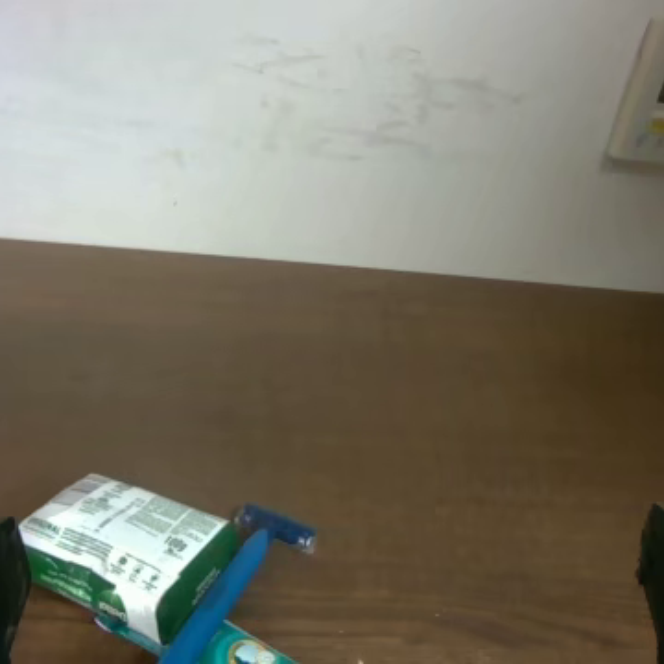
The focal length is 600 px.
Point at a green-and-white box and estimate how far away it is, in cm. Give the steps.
Location: (130, 552)
Endpoints: (91, 610), (151, 493)
Apparent size = √((151 - 91)² + (610 - 493)²) = 131 px
Actual size ≈ 5.4 cm
Distance = focal length · actual size / apparent size = 600 · 5.4 / 131 = 24.7 cm
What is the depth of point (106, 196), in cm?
58.6
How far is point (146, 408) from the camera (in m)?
0.391
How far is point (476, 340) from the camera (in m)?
0.526
